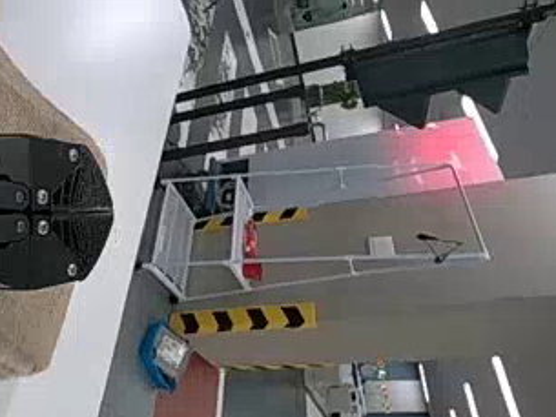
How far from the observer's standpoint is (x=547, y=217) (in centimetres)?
202.2

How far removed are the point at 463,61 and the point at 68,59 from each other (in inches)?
74.87

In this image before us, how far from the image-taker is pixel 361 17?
9.63 m

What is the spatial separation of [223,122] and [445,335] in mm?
2506

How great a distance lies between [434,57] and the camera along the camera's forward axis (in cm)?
186.1

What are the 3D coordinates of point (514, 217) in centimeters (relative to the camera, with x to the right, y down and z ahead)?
(117.1, 4.6, 206.2)

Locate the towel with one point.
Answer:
(17,330)

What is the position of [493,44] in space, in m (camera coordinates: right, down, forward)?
(0.946, -0.727, 1.827)

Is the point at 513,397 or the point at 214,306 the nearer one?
the point at 214,306

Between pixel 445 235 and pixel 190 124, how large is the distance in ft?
5.93

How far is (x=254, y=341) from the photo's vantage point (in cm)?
225.6

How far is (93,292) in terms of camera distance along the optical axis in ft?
1.15

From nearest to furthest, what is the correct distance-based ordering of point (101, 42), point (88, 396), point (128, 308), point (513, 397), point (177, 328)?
point (88, 396), point (101, 42), point (128, 308), point (177, 328), point (513, 397)

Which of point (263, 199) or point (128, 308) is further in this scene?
point (263, 199)

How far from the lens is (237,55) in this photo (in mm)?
4797

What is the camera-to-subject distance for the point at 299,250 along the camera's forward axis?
87.89 inches

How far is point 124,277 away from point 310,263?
1.81m

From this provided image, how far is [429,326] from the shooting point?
6.780 ft
